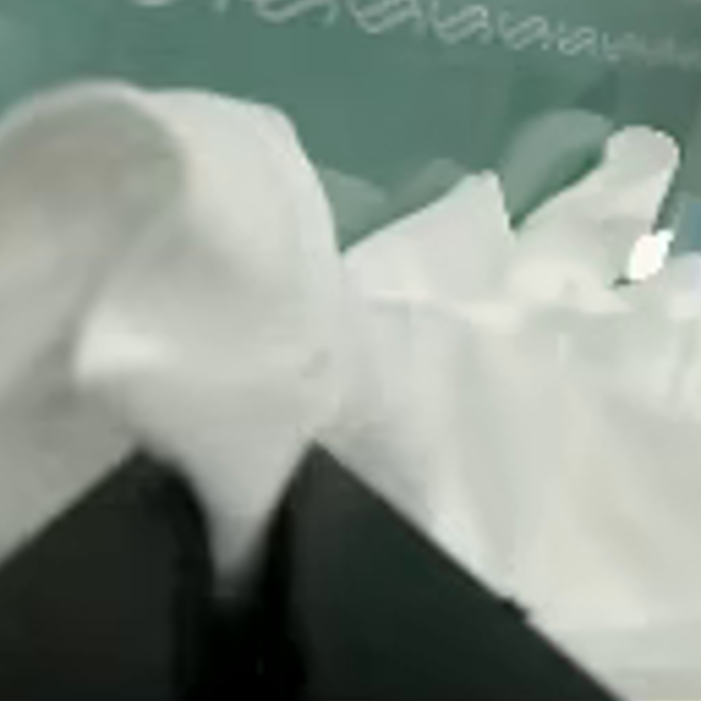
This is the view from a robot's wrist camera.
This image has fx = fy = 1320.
Depth to the surface at (177, 19), please.
Answer: Approx. 21.3 centimetres.
Distance of the surface at (462, 52) from the lens?
Answer: Approx. 30.4 centimetres.
Kindly provide the distance between the surface at (177, 19) and the surface at (353, 95).
Answer: Approx. 6.3 centimetres.
For this image, determine the depth of the surface at (353, 95).
Answer: Approx. 26.9 centimetres.
